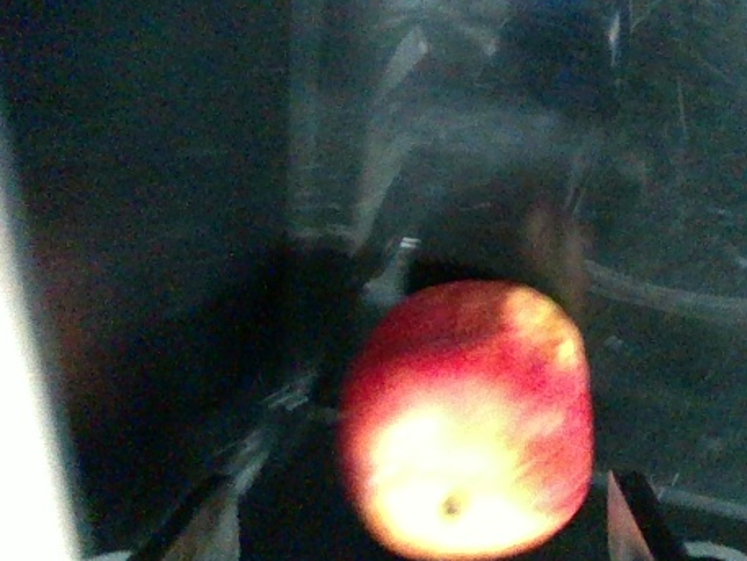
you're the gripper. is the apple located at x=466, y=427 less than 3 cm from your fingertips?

yes

